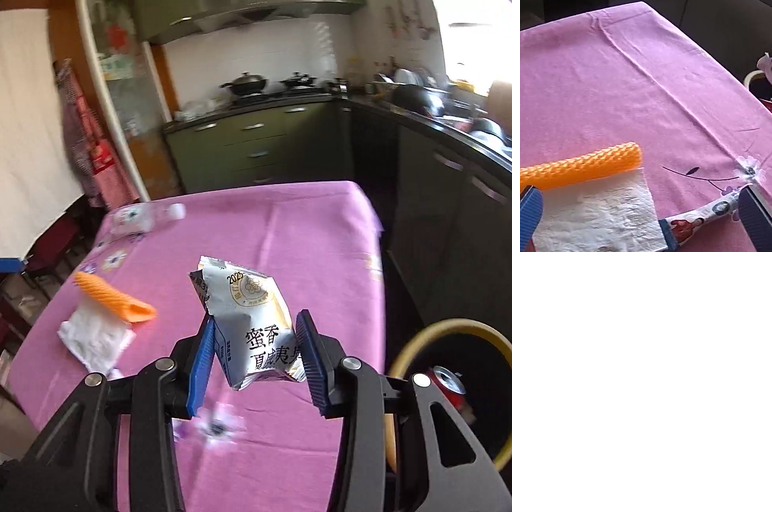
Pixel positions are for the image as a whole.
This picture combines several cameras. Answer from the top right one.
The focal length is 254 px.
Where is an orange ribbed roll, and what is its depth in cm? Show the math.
Position in the image: (572, 170)
Opposite edges: (570, 158), (576, 183)
Span in the image = sqrt((576 - 570)**2 + (183 - 158)**2) = 26 px
Physical span ~ 2.5 cm
Depth = focal length * physical span / span in the image = 254 * 2.5 / 26 = 24.4 cm
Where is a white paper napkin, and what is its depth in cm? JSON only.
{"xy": [597, 229], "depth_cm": 22.2}
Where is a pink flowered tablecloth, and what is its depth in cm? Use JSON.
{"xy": [601, 81], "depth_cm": 39.2}
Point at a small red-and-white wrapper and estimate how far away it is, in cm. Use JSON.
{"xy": [700, 221], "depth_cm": 24.3}
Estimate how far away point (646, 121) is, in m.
0.355
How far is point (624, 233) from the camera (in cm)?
23.1
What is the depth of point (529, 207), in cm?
10.2
